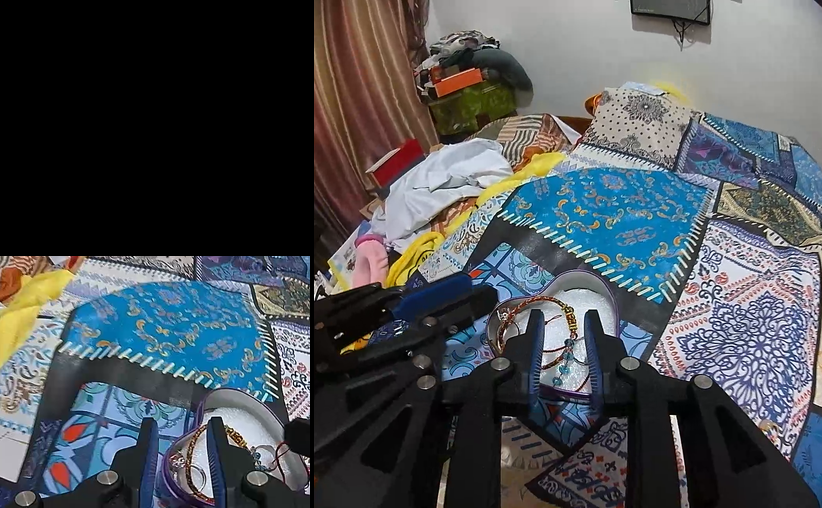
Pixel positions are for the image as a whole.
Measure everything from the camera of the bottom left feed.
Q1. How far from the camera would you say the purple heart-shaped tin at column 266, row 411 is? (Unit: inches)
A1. The estimated depth of the purple heart-shaped tin at column 266, row 411 from the camera is 8 in.

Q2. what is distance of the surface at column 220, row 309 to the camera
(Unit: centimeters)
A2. In camera coordinates, the surface at column 220, row 309 has a depth of 35 cm.

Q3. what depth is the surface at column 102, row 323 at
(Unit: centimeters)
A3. The surface at column 102, row 323 appears at a camera distance of 26 cm.

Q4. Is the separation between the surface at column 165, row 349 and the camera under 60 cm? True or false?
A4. true

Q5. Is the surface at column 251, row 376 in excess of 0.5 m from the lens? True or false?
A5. false

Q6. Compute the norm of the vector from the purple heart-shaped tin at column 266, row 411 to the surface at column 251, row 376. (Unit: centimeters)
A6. The straight-line distance between the purple heart-shaped tin at column 266, row 411 and the surface at column 251, row 376 is 8 cm.

